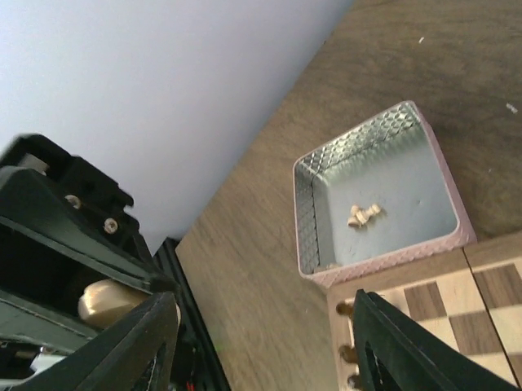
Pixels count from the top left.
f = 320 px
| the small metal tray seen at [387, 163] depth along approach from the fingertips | 0.308 metres |
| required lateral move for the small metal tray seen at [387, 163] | Right |
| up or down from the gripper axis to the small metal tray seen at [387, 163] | Down |
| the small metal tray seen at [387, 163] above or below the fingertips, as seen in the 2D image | Above |
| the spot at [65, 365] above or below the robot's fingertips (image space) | Below |
